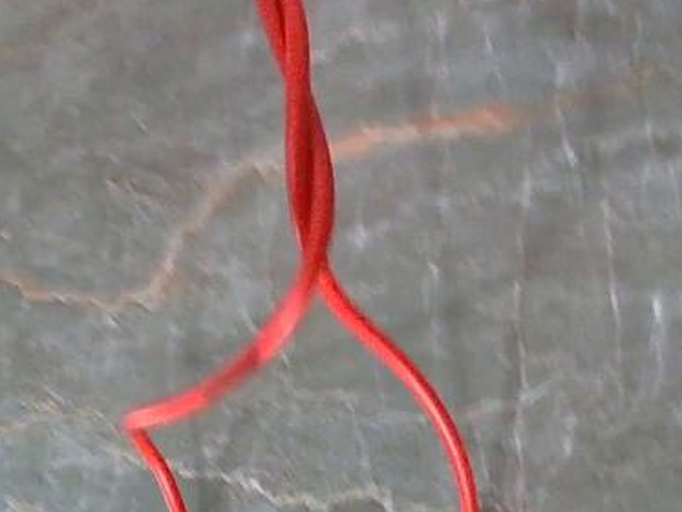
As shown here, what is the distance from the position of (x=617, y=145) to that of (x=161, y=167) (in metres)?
0.129

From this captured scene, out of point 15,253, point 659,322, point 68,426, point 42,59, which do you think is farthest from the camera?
point 42,59

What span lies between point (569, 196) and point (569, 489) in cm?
5.7

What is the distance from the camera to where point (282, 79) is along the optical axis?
198 mm

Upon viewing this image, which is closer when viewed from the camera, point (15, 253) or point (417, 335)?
point (417, 335)

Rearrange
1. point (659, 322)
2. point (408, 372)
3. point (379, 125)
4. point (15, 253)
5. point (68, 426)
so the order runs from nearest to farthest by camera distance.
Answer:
point (659, 322)
point (408, 372)
point (379, 125)
point (68, 426)
point (15, 253)

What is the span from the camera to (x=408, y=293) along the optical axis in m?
0.155

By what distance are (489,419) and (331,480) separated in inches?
1.47

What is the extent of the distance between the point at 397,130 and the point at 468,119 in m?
0.018

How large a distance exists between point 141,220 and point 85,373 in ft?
0.152

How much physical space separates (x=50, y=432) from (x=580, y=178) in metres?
0.158

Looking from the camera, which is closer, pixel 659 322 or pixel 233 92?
pixel 659 322

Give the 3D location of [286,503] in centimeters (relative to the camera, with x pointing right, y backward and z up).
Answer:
(-1.2, -15.4, -5.4)

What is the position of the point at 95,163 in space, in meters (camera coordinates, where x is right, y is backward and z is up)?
(-0.077, -0.231, 0.029)

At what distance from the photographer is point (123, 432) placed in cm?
18.7

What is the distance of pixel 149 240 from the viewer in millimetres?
206

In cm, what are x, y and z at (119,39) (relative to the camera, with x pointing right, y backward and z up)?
(-7.3, -24.6, 7.2)

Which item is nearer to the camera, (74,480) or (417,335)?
(417,335)

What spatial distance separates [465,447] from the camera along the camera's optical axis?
136mm

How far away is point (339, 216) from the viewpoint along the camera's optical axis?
171 mm

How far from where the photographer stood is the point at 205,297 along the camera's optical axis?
0.187 meters

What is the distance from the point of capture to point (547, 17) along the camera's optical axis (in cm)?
15.8

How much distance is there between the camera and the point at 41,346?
0.712ft
